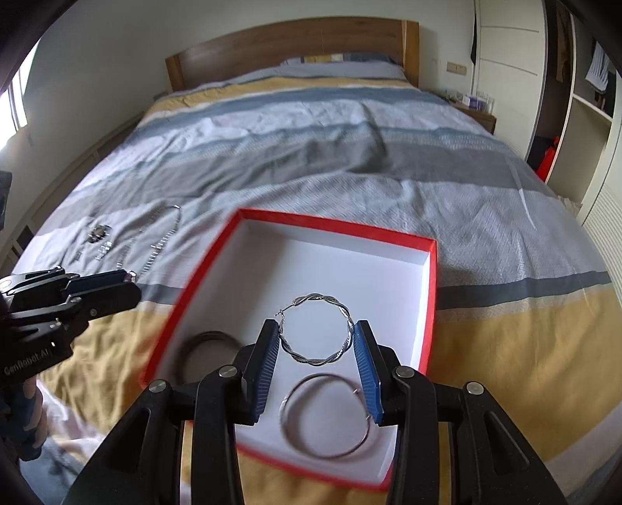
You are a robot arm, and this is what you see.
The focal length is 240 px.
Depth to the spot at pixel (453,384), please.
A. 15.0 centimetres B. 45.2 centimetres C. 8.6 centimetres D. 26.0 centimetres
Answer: A. 15.0 centimetres
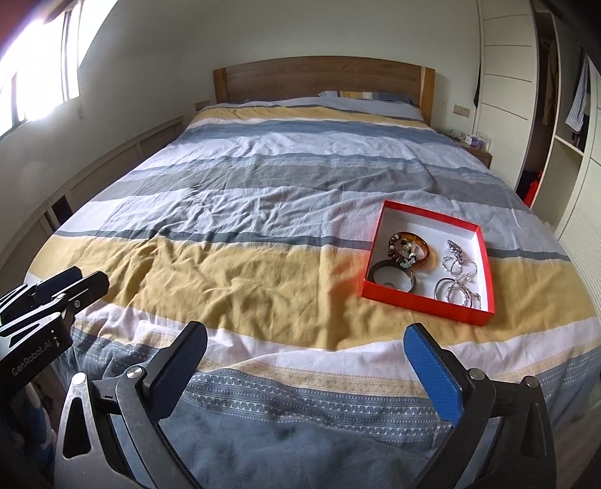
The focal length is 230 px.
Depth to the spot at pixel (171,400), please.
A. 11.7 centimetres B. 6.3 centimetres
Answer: B. 6.3 centimetres
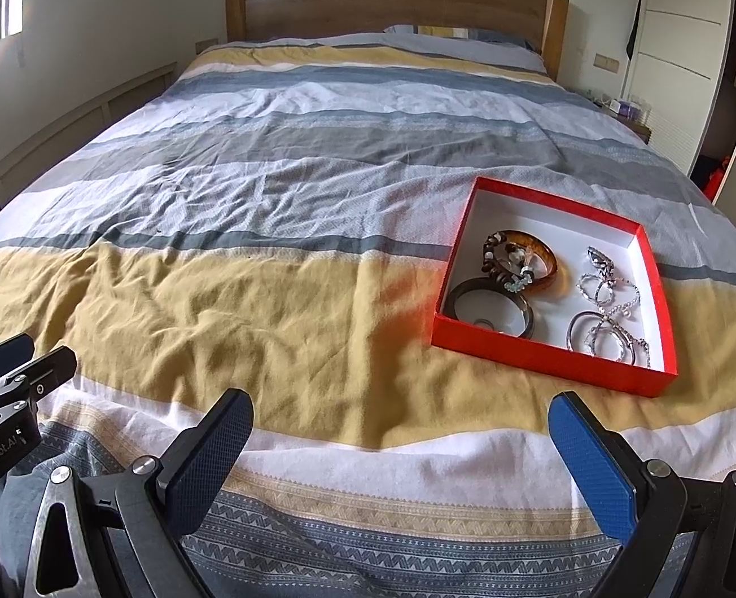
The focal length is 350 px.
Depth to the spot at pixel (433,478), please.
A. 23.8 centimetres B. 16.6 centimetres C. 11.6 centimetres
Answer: B. 16.6 centimetres
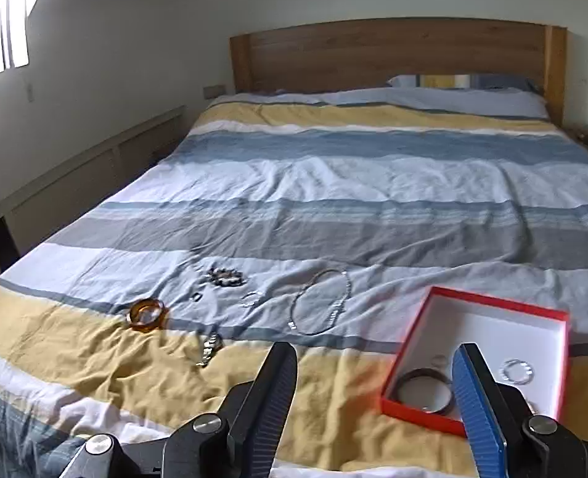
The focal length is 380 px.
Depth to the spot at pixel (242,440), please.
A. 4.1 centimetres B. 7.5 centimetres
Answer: B. 7.5 centimetres
